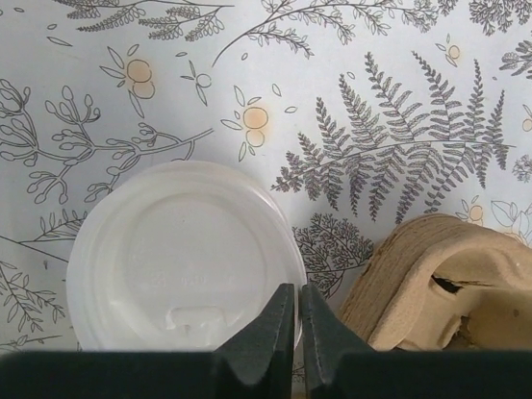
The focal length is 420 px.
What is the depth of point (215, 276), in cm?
18.4
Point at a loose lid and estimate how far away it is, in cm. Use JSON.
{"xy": [186, 254], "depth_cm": 18.2}
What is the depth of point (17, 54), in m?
0.17
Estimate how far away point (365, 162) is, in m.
0.24
